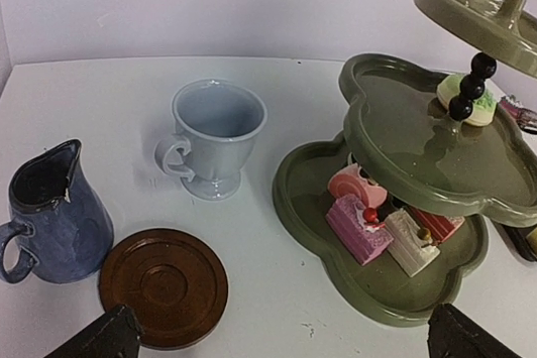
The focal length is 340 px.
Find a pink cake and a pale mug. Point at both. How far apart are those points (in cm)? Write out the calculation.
Pink cake: pixel (348, 182), depth ≈ 36.2 cm
Pale mug: pixel (220, 116), depth ≈ 34.1 cm
Gap in the image plane ≈ 15.0 cm
Depth gap = 36.2 − 34.1 = 2.1 cm
Distance = √(gap in the image plane² + depth gap²) = √(15.0² + 2.1²) = 15.1 cm
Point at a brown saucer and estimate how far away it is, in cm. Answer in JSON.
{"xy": [162, 272], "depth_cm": 27.0}
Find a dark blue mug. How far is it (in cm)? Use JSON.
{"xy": [61, 228], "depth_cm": 21.2}
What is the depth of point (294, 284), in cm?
30.0
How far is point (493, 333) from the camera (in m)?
0.300
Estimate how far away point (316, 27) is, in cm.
57.8
